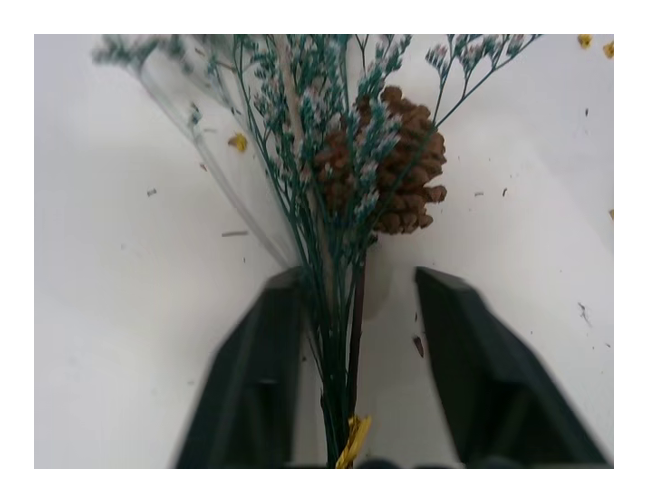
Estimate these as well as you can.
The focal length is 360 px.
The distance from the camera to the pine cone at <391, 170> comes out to 0.102 m.
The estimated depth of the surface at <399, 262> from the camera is 0.107 m.
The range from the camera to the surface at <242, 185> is 0.107 m.
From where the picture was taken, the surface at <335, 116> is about 0.106 m away.
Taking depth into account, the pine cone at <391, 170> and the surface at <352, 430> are 0.071 m apart.
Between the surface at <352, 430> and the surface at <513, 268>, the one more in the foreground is the surface at <352, 430>.
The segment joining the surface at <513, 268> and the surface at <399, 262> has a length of 0.043 m.
